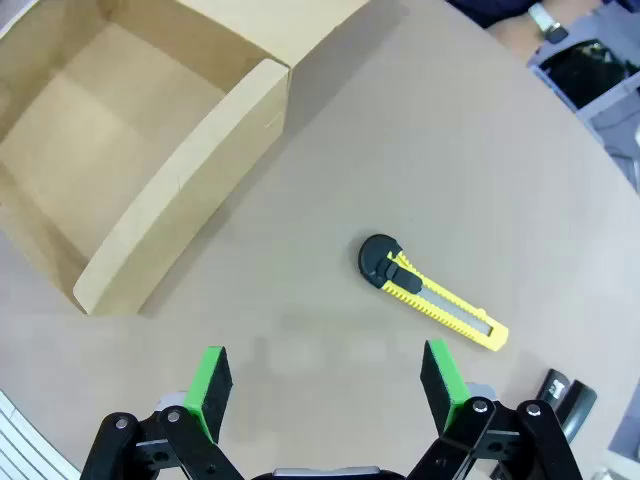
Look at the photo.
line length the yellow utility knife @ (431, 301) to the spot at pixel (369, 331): 56 mm
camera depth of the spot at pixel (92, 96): 261 mm
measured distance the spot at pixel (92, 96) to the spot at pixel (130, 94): 40 mm
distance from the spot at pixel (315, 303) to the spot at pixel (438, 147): 171 mm
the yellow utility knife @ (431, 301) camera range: 276 mm
